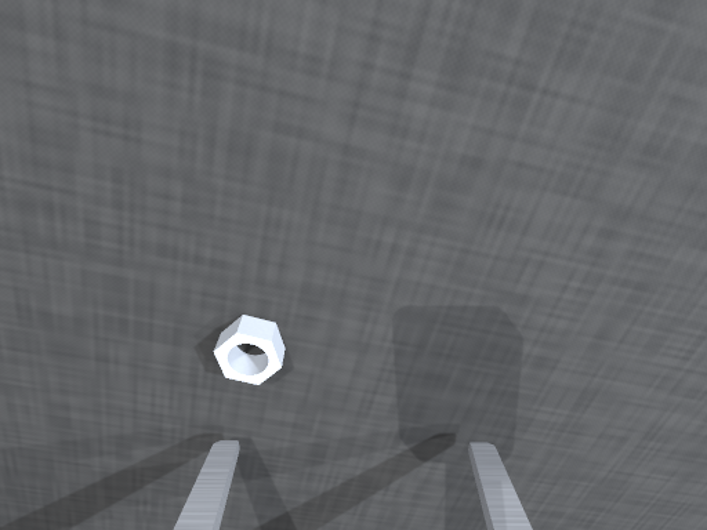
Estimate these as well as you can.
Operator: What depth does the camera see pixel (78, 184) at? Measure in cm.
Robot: 10.5
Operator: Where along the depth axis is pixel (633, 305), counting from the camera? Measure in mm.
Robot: 124
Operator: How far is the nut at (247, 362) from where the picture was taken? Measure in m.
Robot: 0.127
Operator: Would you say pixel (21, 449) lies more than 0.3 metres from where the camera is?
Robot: No.
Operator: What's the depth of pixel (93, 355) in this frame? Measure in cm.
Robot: 12.9
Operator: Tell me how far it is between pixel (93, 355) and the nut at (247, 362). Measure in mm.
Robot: 45
